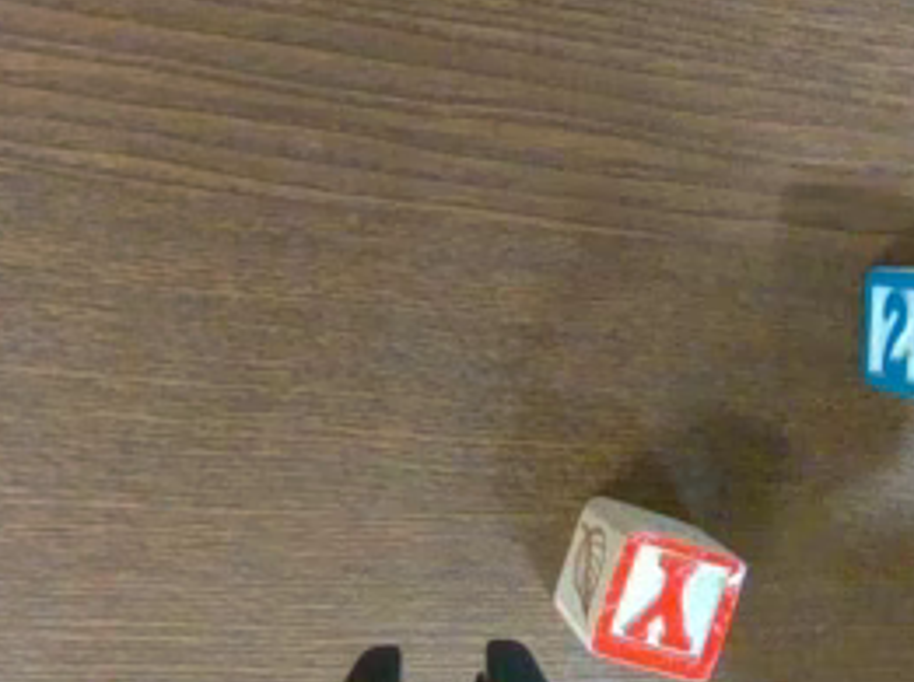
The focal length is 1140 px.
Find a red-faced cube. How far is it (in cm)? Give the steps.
Position in the image: (649, 578)
Edge pixels: (564, 564), (730, 619)
Apparent span = √((730 - 564)² + (619 - 564)²) = 175 px
Physical span ≈ 4.0 cm
Depth = focal length × physical span / apparent span = 1140 × 4.0 / 175 = 26.1 cm
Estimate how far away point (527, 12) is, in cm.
27.2
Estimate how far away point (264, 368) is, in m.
0.268
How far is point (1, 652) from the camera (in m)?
0.263
